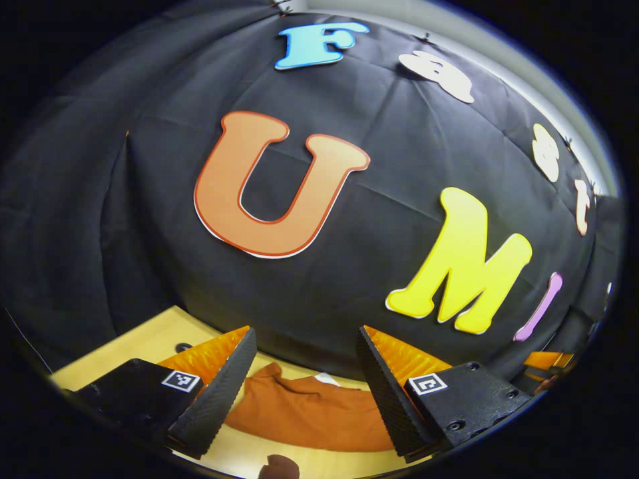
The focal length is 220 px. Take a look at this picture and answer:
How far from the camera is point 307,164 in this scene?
0.356m

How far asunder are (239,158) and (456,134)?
17.44 inches

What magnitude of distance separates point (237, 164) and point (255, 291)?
270 mm

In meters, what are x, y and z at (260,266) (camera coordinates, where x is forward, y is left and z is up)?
(0.371, 0.106, -0.055)

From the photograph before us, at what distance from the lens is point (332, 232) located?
366mm

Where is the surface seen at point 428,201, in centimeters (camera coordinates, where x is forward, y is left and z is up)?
(36.2, -20.8, 8.3)

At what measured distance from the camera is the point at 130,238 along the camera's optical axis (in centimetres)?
34.2

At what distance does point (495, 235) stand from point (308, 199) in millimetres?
410

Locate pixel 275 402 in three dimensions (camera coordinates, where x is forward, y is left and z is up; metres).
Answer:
(0.348, 0.100, -0.432)

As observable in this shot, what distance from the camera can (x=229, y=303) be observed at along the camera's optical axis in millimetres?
397

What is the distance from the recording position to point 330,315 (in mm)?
383

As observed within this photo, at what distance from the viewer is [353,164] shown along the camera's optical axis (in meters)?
0.350

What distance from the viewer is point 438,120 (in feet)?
1.073

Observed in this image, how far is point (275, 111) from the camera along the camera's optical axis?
0.331 m

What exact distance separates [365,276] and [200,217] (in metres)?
0.331

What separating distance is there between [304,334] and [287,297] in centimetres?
10.3

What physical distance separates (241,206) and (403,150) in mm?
323

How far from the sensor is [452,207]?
34.9cm
